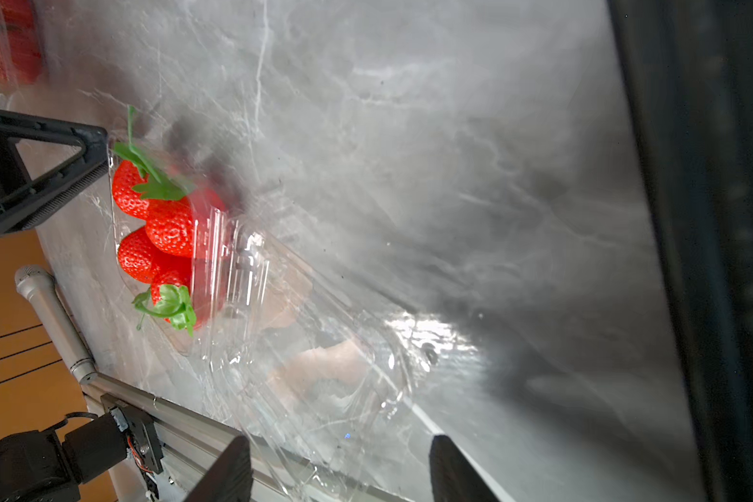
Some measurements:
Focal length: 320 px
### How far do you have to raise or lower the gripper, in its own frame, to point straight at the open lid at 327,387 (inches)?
Go 1.3in down.

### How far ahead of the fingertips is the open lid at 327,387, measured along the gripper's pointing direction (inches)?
Around 2.3in to go.

